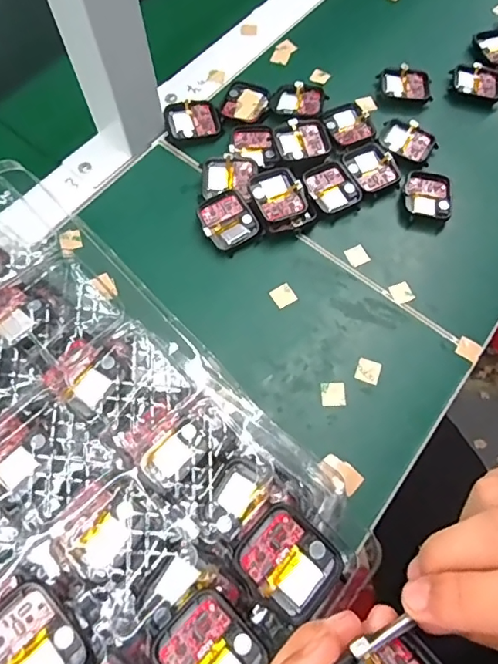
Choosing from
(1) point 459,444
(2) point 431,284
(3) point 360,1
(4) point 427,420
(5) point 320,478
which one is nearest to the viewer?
(5) point 320,478

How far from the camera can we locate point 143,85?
364 millimetres

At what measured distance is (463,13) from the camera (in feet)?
1.569

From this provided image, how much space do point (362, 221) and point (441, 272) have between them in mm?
71

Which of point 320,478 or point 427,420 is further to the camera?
point 427,420

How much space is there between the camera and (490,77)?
0.429 meters

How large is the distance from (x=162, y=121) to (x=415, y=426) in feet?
0.995

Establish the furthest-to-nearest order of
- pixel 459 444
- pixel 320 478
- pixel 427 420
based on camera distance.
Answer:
pixel 459 444
pixel 427 420
pixel 320 478

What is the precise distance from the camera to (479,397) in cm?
109.5

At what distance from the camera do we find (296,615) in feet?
0.767

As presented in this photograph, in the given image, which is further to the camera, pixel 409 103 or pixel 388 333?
pixel 409 103

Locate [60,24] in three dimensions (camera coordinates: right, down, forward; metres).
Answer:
(-0.121, -0.199, 0.319)

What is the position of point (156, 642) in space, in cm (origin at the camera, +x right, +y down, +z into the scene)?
(-3.9, 13.2, 23.1)

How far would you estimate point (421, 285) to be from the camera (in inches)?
14.60

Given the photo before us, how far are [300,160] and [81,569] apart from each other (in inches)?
11.94

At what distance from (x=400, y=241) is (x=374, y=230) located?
0.022 meters

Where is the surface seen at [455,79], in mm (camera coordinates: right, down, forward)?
(184, -226, 431)

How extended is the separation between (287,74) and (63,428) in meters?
0.356

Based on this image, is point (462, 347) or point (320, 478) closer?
point (320, 478)

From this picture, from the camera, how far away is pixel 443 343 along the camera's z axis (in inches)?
13.87

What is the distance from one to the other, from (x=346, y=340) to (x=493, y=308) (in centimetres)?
11.3

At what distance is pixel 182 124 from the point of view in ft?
1.340

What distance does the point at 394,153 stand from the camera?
1.301ft
